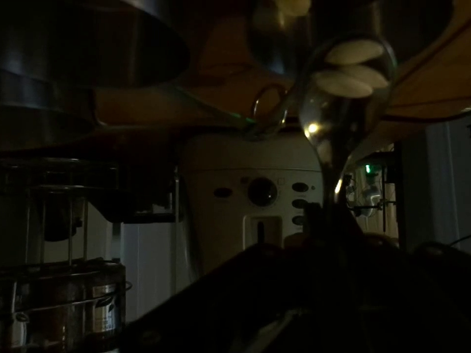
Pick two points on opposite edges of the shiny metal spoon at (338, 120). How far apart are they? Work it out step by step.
Actual span ≈ 2.9 cm
Endpoints: (299, 111), (372, 129)
Apparent span = √((372 - 299)² + (129 - 111)²) = 75 px
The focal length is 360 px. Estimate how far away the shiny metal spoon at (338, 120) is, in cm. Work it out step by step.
Distance = focal length · actual span / apparent span = 360 · 2.9 / 75 = 13.9 cm
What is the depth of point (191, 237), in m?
0.346
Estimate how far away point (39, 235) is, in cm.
48.9
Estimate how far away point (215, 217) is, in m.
0.321
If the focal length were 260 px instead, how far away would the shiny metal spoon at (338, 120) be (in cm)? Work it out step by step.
Distance = focal length · actual span / apparent span = 260 · 2.9 / 75 = 10.1 cm
